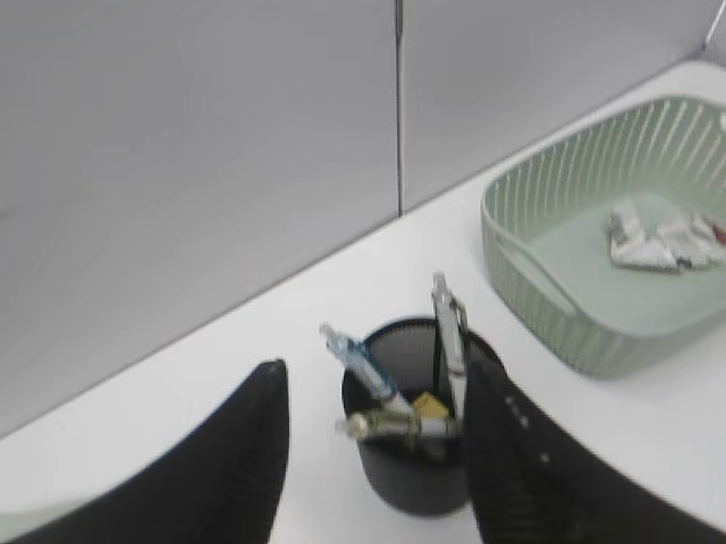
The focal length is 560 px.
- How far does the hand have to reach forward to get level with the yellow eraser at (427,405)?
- 0.178 meters
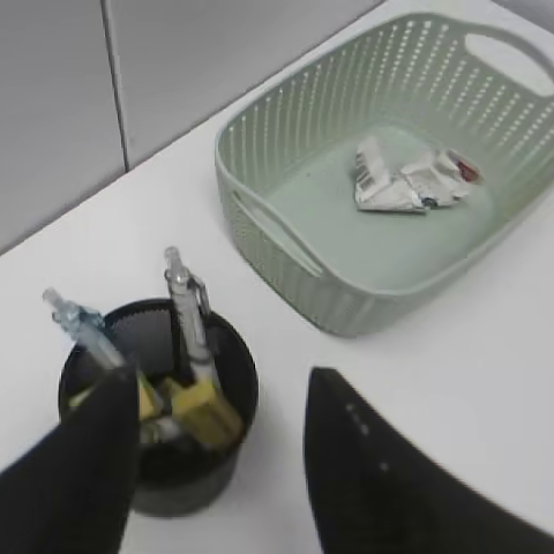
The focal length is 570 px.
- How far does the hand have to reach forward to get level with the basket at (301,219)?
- 0.286 meters
